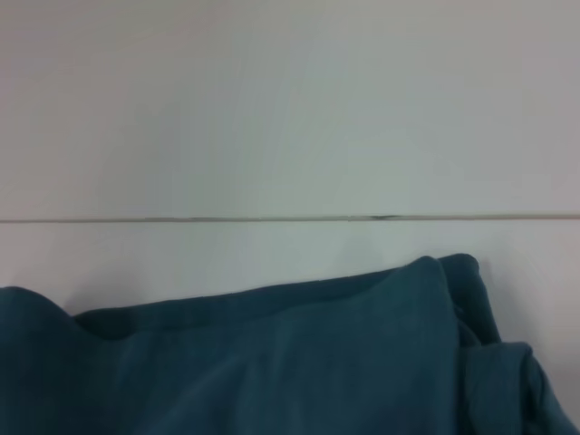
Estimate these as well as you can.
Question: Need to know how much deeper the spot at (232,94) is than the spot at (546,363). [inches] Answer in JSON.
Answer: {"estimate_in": 6.0}

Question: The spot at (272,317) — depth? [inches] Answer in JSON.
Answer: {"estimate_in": 11.3}

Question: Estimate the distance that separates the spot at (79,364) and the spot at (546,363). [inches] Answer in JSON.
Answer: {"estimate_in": 9.1}

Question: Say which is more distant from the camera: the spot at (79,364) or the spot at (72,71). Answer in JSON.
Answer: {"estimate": "spot at (72,71)"}

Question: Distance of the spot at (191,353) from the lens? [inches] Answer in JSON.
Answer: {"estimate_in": 11.2}

